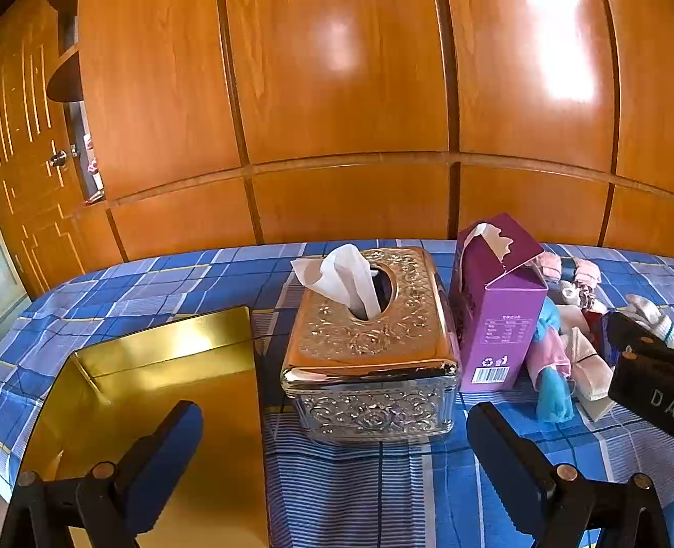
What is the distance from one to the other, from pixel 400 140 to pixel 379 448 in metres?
0.480

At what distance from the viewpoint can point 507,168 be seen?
1.676 feet

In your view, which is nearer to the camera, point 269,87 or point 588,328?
point 588,328

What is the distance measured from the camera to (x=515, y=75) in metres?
0.419

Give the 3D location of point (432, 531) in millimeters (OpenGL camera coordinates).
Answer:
(68, -175, -158)

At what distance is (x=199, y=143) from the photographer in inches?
21.48

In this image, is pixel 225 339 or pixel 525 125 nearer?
pixel 225 339

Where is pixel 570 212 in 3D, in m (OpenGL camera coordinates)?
(0.485, 0.143, -0.525)

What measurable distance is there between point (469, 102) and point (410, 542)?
23.73 inches

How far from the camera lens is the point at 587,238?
21.32 inches

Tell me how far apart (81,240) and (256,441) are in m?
0.829

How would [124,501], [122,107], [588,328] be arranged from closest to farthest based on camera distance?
[124,501] → [588,328] → [122,107]

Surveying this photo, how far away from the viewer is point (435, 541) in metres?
0.150

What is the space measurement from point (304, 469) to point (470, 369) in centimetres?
16.7

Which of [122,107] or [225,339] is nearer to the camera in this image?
[225,339]

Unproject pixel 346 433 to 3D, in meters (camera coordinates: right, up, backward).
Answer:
(0.007, -0.118, -0.214)

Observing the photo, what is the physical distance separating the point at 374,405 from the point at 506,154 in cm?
52.1

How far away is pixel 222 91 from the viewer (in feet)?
1.613

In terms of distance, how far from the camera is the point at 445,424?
203 millimetres

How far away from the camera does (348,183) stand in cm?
56.7

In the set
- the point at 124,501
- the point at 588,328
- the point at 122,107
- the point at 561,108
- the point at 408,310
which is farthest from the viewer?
the point at 122,107

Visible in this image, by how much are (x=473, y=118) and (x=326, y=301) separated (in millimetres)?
453

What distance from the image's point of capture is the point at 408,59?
1.444ft
